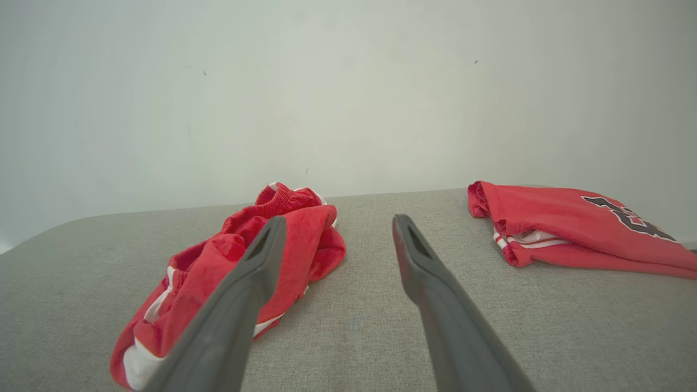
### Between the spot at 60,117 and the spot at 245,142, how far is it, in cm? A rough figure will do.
~50 cm

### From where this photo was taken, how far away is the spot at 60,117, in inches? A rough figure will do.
~25 in

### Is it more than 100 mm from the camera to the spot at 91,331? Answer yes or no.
yes

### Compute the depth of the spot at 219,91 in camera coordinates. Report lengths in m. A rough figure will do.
~0.59 m

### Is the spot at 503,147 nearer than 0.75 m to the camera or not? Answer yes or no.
yes

